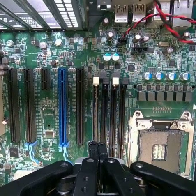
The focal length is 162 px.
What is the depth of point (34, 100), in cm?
19.7
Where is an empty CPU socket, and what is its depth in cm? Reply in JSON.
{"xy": [162, 147], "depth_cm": 19.4}
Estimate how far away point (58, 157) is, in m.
0.206
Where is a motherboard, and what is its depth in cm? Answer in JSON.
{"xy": [50, 52], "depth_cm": 18.9}
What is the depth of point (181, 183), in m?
0.081
